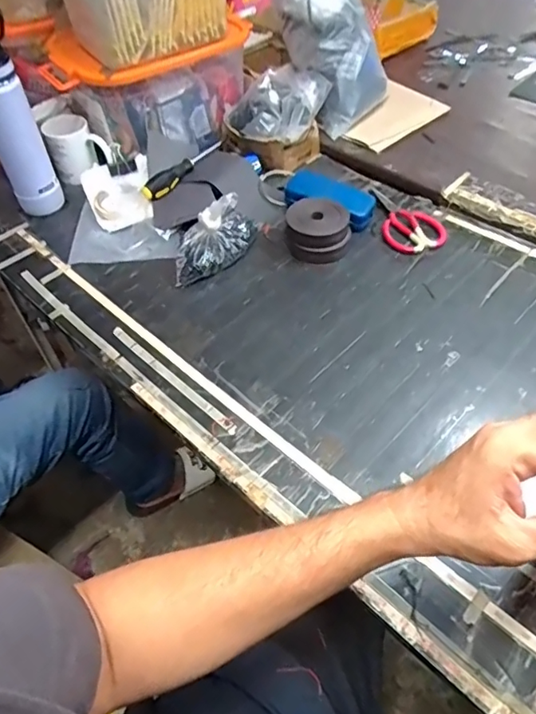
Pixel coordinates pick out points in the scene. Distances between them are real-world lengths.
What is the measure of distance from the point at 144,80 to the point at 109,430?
2.107 ft

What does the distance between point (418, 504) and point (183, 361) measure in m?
0.41

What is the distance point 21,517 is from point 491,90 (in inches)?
56.43

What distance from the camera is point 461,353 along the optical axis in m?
0.68

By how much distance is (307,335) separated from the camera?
2.328ft

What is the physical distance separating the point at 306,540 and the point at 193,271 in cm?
49.9

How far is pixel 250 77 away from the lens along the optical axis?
0.99 meters

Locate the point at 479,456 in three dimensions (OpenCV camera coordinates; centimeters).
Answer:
(13.6, 6.4, 33.0)

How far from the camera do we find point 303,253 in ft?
2.60

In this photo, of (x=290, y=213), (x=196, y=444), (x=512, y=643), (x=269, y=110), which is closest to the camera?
(x=512, y=643)

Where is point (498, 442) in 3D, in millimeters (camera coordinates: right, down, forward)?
(148, 55, 330)

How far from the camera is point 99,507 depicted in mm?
1337

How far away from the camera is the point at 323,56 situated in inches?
37.65

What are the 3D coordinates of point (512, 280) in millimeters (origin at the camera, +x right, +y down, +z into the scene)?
(366, -115, 767)

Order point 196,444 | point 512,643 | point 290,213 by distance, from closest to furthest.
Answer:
point 512,643
point 196,444
point 290,213

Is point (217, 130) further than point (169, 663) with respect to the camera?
Yes

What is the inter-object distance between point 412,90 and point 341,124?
211 millimetres

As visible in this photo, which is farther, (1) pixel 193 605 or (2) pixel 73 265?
(2) pixel 73 265

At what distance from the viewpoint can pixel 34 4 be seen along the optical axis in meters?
0.88

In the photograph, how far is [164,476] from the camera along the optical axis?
128.3 centimetres

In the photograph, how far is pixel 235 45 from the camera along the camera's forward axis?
3.047 ft

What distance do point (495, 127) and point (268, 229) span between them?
1.729ft

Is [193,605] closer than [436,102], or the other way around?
[193,605]
